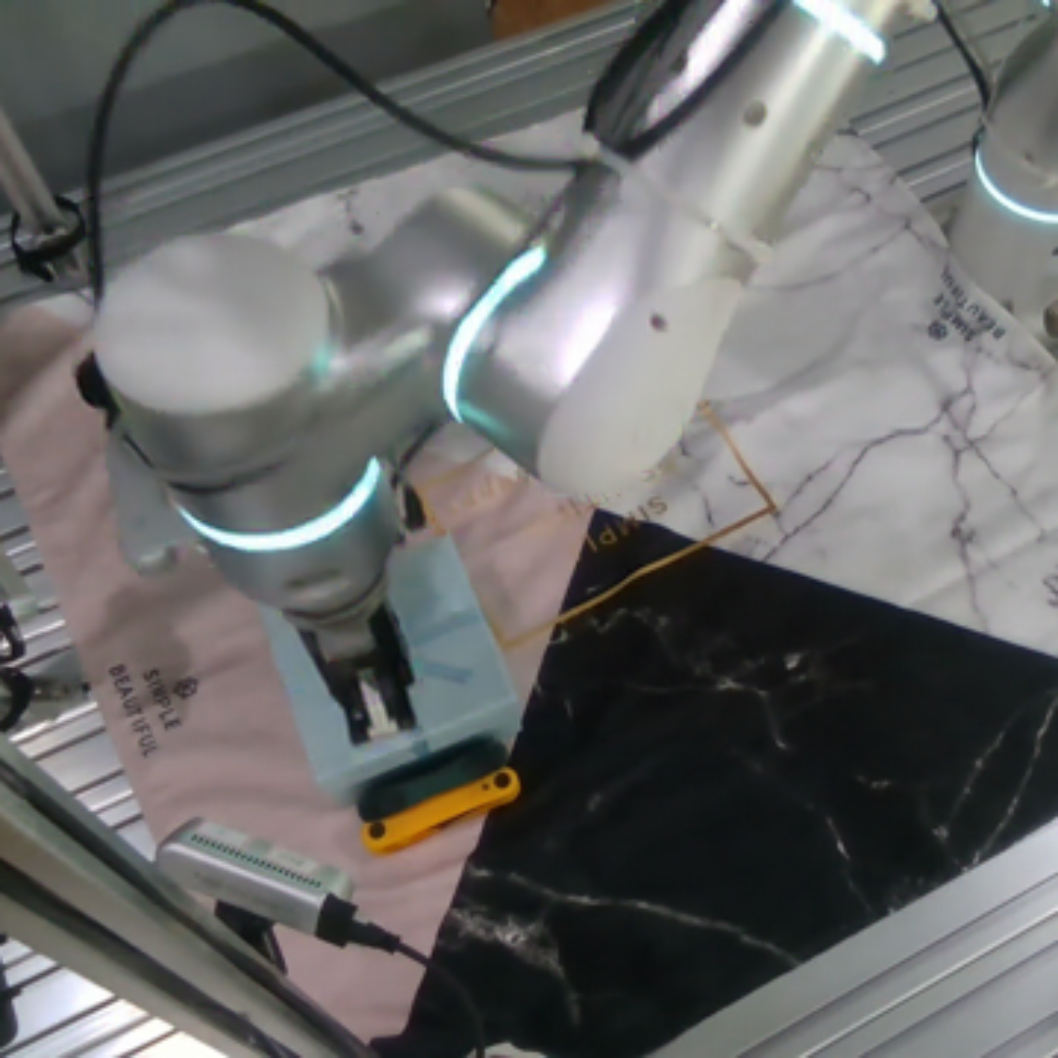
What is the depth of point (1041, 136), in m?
1.017
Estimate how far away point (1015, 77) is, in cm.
101.4
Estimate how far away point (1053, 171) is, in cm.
103.9
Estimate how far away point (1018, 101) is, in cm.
101.6
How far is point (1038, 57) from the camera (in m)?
0.984
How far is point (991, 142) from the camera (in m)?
1.069
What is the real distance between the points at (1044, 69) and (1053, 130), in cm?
4.7
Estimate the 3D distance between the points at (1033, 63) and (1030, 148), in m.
0.065
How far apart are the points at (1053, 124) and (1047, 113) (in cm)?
1.0
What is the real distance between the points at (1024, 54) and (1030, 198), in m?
0.113
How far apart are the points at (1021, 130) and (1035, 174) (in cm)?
3.9
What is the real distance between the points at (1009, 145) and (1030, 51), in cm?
7.4
